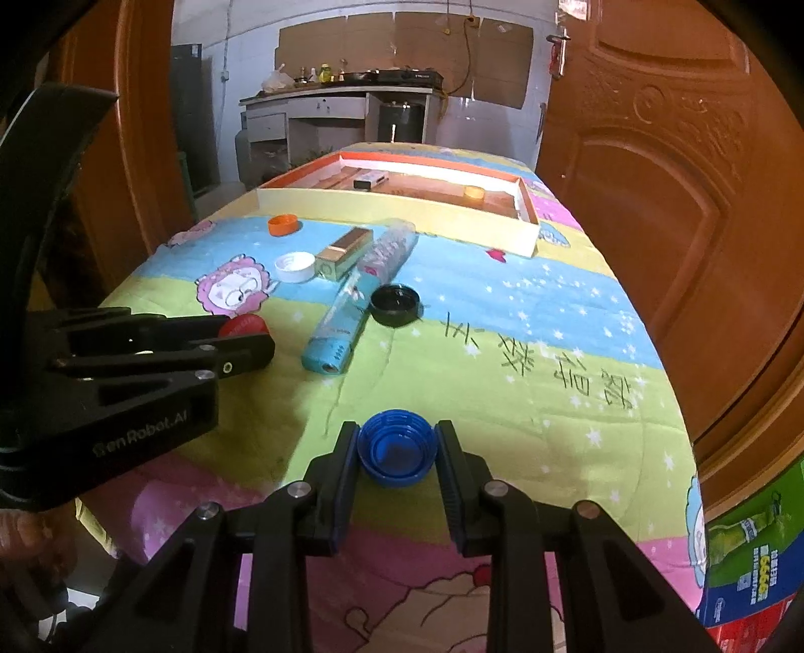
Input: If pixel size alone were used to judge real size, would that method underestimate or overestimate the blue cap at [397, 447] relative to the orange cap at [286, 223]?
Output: overestimate
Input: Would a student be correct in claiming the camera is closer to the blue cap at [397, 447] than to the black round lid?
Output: yes
